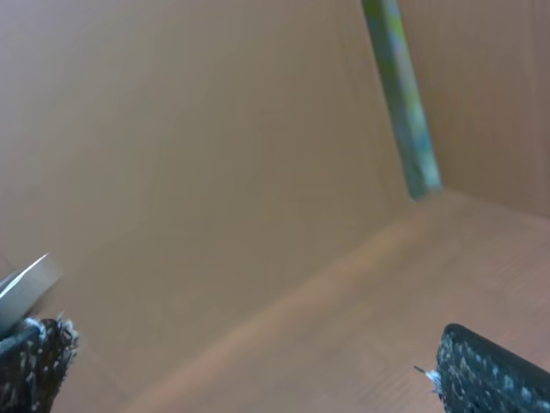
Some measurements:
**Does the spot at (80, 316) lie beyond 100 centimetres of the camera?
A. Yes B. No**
B

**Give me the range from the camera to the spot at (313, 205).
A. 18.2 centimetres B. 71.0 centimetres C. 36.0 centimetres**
B

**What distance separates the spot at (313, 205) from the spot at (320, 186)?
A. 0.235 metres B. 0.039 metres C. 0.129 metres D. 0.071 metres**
B

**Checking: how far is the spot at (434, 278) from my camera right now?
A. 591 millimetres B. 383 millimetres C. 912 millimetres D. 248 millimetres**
A

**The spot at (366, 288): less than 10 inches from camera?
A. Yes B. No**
B

